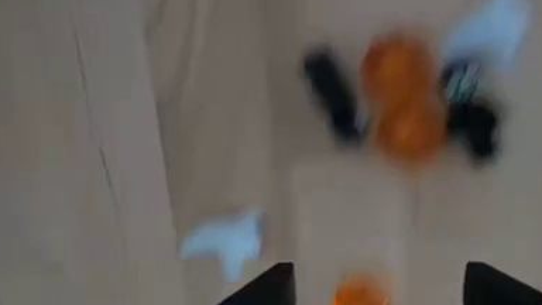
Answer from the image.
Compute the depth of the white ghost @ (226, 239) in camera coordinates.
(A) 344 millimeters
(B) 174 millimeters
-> (B)
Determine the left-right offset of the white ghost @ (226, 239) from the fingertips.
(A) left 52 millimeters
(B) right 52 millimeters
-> (A)
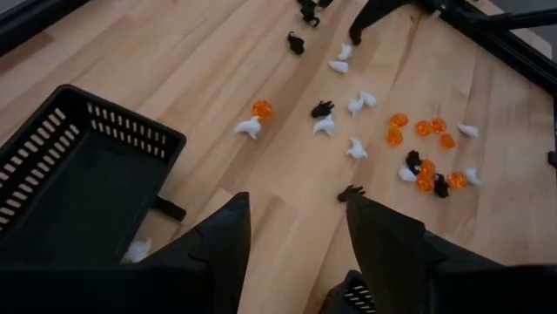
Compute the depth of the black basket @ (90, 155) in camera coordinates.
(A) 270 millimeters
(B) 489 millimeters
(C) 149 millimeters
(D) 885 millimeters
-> (A)
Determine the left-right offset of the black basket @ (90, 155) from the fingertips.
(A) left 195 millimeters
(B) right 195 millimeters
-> (A)
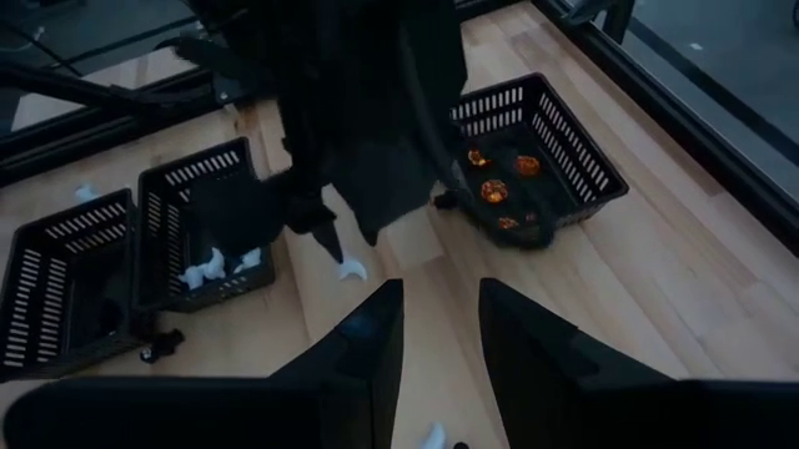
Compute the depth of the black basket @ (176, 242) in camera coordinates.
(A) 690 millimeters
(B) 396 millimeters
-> (B)
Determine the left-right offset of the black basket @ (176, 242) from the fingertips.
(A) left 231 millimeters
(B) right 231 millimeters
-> (A)
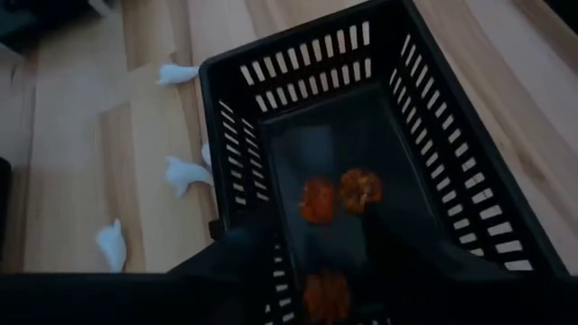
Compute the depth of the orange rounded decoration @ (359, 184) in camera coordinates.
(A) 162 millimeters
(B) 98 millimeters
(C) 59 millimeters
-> (A)
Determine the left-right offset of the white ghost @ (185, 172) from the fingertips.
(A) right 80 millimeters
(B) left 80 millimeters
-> (B)
